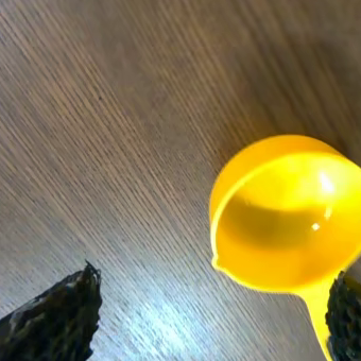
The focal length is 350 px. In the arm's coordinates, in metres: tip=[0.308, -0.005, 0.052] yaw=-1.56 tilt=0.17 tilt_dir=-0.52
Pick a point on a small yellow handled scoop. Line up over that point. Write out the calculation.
Small yellow handled scoop: pixel (293, 212)
Going straight down, the gripper lands at: (205, 199)
Error right in the picture ≈ 0.040 m
Error up in the picture ≈ -0.005 m
Picture right, in the arm's axes = (cos(yaw), sin(yaw)) = (cos(-1.56), sin(-1.56)) = (0.011, -1.000)
Picture up, in the arm's axes = (-sin(yaw), cos(yaw)) = (1.000, 0.011)
Move = error right × picture right + error up × picture up = 0.040 × (0.011, -1.000) + (-0.005) × (1.000, 0.011) = (-0.005, -0.040) m
New position = tip + move = (0.308, -0.005) + (-0.005, -0.040) = (0.303, -0.045) m
Length of the move = √((-0.005)² + (-0.040)²) = 0.040 m
Lined up to begin with (within 0.02 m)? 0.040 ≥ 0.02, so no
